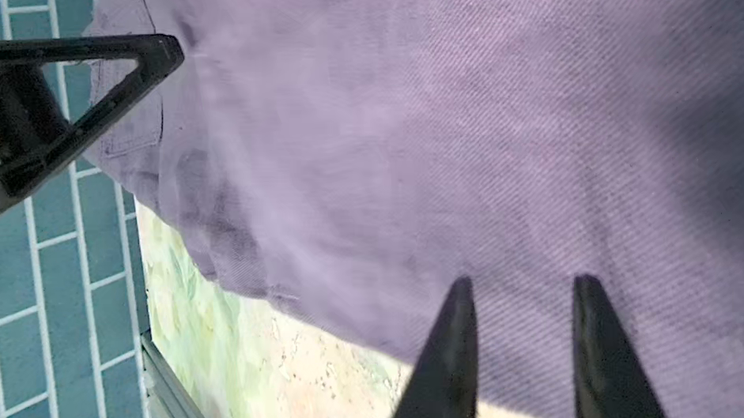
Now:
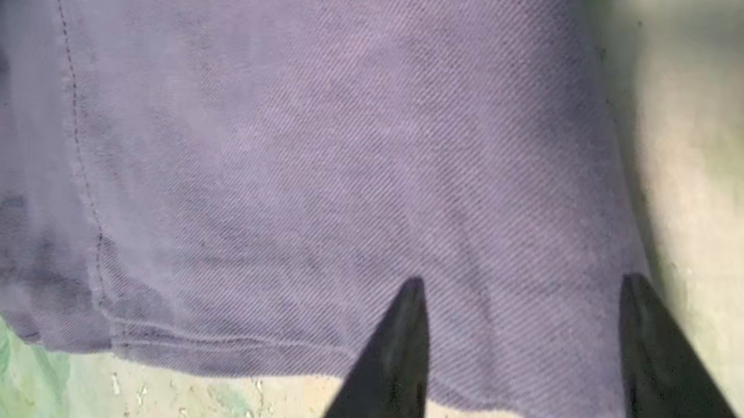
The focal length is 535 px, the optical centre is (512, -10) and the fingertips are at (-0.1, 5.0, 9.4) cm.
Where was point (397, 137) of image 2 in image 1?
[530, 134]
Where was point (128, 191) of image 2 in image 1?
[259, 163]
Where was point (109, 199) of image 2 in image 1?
[245, 167]
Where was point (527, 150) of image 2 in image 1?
[698, 160]
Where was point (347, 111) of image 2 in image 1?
[478, 101]
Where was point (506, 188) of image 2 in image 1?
[668, 202]
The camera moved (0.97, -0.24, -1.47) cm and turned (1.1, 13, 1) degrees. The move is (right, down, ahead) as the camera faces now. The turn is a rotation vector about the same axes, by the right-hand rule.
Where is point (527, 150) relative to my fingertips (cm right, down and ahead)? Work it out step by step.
Same point in image 1: (698, 160)
Lens distortion: small
With the camera's turn undone = (698, 160) rotated by (-1.1, -13, -1) degrees = (573, 160)
Shift in x = 573 - 527 = 46 px
Pixels from centre = 573 - 512 = 61 px
Depth = (focal length * move right - pixels from centre * move ahead) / shift = (535 * 0.97 - 61 * (-1.47)) / 46 = (518.95 - (-89.67)) / 46 = 608.62 / 46 = 13.2 cm
Right of the camera ~ 0.4 cm
Down from the camera ~ 3.7 cm
From the fingertips = (right, down, depth) - fingertips = (0.4, 3.7, 13.2) - (-0.1, 5.0, 9.4) = (0.5, -1.3, 3.8) cm
Between the fingers? no
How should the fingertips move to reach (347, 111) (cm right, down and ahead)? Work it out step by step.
Same point in image 1: (478, 101)
Lens distortion: small
With the camera's turn undone = (478, 101) rotated by (-1.1, -13, -1) degrees = (354, 118)
Shift in x = 354 - 347 = 7 px, too small to triangulate
Depth by eye ~ 16.0 cm
Right of the camera ~ -4.9 cm
Down from the camera ~ 3.4 cm
From the fingertips = (right, down, depth) - fingertips = (-4.9, 3.4, 16.0) - (-0.1, 5.0, 9.4) = (-4.8, -1.6, 6.6) cm
Between the fingers? no
